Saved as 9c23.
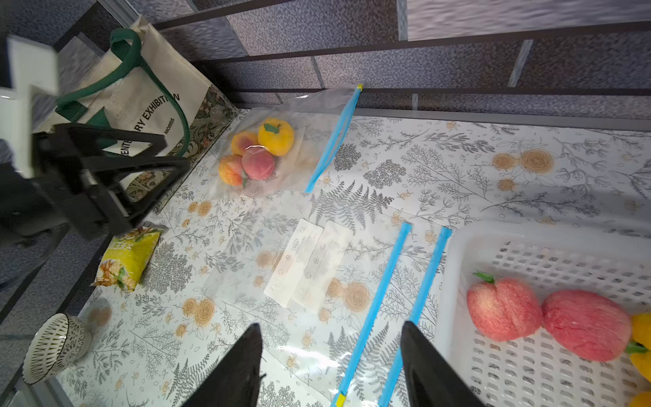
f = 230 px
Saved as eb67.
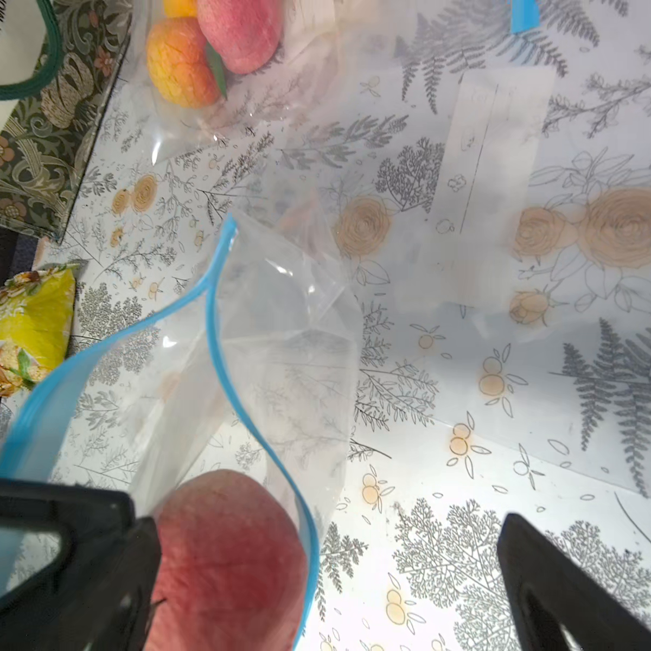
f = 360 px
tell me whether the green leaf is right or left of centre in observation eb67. left
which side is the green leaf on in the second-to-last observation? right
